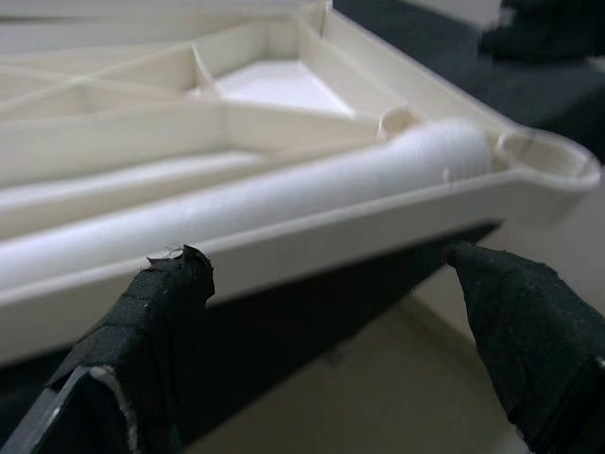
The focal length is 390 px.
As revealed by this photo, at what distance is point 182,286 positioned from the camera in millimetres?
82

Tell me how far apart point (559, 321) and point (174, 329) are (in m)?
0.072

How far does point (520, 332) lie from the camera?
0.246ft

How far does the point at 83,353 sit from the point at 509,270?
0.272 ft

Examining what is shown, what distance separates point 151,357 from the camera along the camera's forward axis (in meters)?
0.068

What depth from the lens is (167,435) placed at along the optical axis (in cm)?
7.2

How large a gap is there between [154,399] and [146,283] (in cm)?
2.2

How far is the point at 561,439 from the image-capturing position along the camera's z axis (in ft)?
0.214

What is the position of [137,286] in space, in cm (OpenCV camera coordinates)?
(-3.3, 1.2, 7.7)

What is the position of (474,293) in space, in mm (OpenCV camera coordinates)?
(42, 16, 93)

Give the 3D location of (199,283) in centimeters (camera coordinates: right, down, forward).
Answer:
(-2.5, 1.3, 9.1)

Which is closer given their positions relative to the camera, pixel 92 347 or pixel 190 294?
pixel 92 347

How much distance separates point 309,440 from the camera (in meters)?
0.802

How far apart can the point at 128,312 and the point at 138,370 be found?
0.035 ft

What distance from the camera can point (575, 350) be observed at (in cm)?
6.2

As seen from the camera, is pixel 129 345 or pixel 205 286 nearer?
pixel 129 345

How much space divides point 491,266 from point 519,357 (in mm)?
21

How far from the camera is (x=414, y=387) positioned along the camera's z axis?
84.7cm

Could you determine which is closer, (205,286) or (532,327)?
(532,327)

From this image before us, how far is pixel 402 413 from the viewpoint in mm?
832
